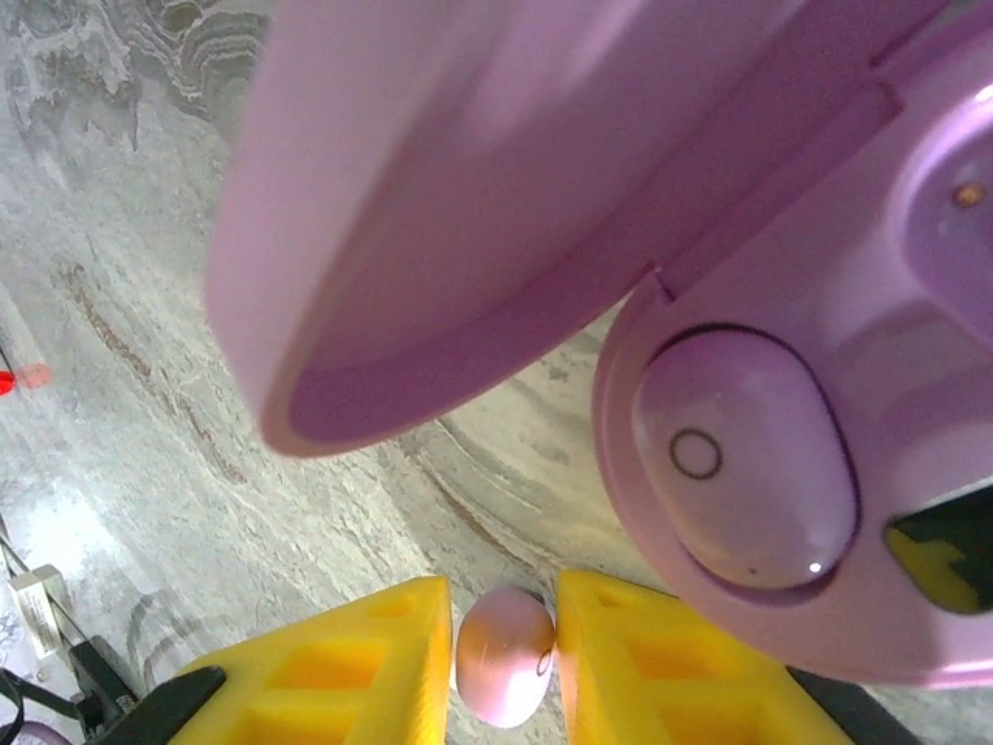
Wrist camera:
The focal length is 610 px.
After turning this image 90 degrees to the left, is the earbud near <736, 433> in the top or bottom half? top
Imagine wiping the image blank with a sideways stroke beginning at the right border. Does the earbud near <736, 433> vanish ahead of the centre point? yes
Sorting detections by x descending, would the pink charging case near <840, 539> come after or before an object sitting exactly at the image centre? before
